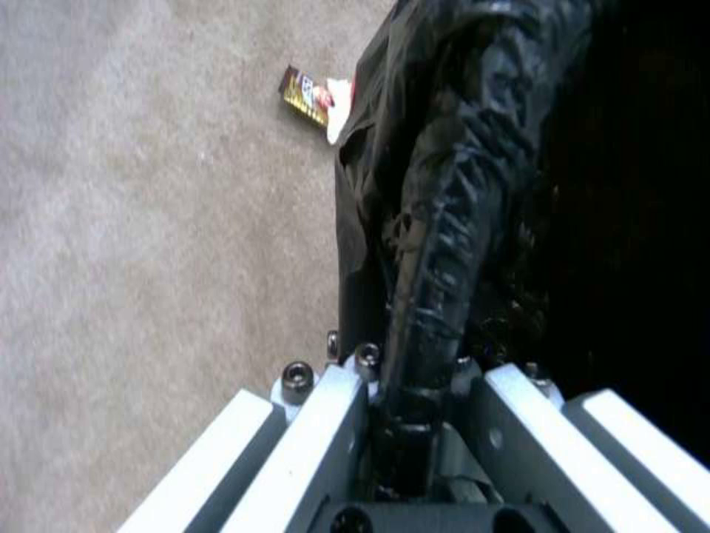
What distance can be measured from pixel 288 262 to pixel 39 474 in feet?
0.953

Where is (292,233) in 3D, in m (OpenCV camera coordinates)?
(-0.080, -0.032, 0.491)

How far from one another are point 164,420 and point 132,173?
0.751 feet

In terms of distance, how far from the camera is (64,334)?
1.215 feet

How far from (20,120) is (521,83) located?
1.804 feet

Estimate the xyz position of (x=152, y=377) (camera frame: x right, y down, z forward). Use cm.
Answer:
(-21.3, 9.0, 38.6)

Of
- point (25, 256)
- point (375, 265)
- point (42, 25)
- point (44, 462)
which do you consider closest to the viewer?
point (375, 265)

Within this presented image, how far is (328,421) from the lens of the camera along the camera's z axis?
7.8 cm

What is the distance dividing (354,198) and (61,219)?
1.413ft

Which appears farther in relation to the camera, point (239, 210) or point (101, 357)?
point (239, 210)

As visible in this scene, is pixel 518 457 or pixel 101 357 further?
pixel 101 357

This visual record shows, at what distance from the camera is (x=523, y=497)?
7.7 centimetres

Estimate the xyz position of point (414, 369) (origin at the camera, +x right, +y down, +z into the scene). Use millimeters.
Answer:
(14, 18, 81)

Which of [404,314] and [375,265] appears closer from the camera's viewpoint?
[404,314]

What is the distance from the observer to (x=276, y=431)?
84 mm

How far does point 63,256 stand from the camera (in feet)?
1.287

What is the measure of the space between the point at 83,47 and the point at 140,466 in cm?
40.4

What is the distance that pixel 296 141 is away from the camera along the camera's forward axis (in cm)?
53.7

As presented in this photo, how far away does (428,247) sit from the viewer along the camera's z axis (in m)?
0.077

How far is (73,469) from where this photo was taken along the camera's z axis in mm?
341

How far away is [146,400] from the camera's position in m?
0.378

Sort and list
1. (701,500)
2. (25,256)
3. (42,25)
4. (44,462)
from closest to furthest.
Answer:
(701,500)
(44,462)
(25,256)
(42,25)
